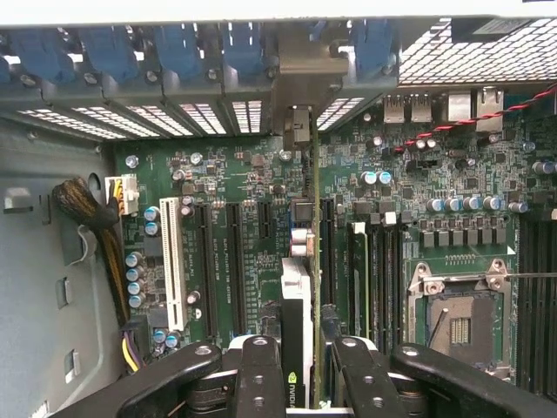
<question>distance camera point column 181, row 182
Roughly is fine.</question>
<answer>about 226 millimeters</answer>
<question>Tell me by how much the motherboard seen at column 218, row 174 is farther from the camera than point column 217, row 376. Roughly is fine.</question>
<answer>about 132 millimeters</answer>
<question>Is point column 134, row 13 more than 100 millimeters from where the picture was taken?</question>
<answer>nope</answer>
